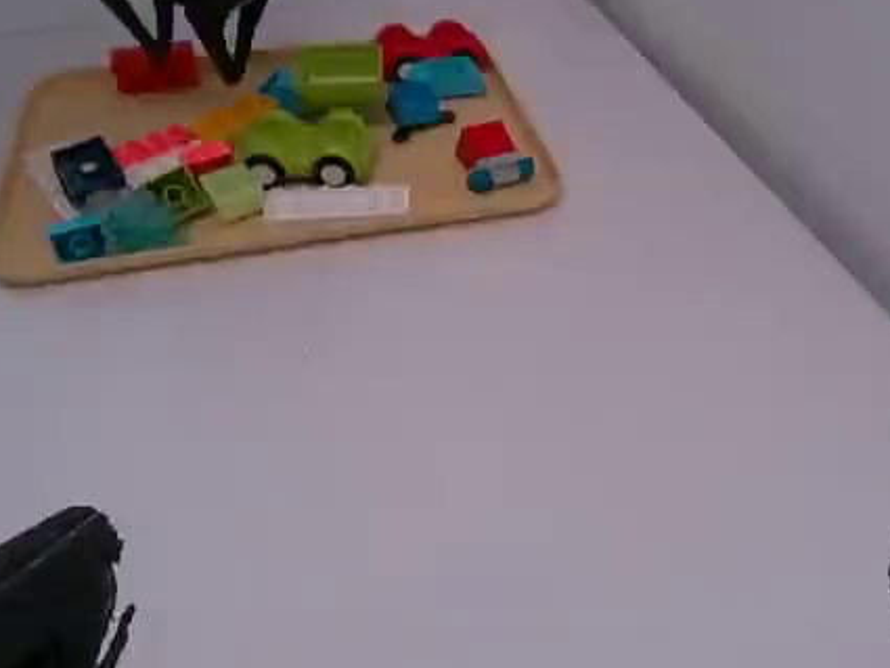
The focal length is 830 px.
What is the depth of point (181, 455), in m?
0.40
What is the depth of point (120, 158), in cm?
57.8
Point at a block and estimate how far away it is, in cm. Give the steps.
Position in the image: (235, 193)
Opposite edges: (221, 169), (248, 216)
Size in pixels = √((248 − 221)² + (216 − 169)²) = 54 px
Real size ≈ 3.7 cm
Distance from the camera = focal length × real size ÷ size in pixels = 830 × 3.7 ÷ 54 = 56.9 cm
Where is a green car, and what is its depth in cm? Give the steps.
Position in the image: (331, 151)
Opposite edges: (237, 151), (375, 147)
Size in pixels = √((375 − 237)² + (151 − 147)²) = 138 px
Real size ≈ 9.4 cm
Distance from the camera = focal length × real size ÷ size in pixels = 830 × 9.4 ÷ 138 = 56.5 cm
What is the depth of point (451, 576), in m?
0.36
